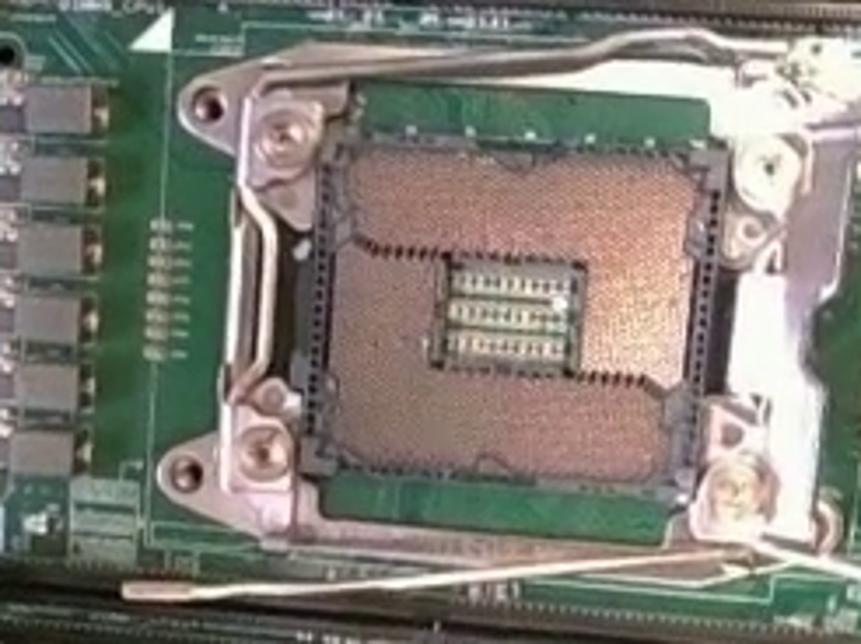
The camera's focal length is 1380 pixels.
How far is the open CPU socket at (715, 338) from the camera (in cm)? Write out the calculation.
Real size: about 7.1 cm
Endpoints: (699, 543), (739, 48)
Size in the image = sqrt((739 - 699)^2 + (543 - 48)^2) = 497 px
Distance from the camera = focal length * real size / size in the image = 1380 * 7.1 / 497 = 19.7 cm
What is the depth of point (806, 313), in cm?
18.9
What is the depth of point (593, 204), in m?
0.200
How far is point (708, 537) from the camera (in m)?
0.202
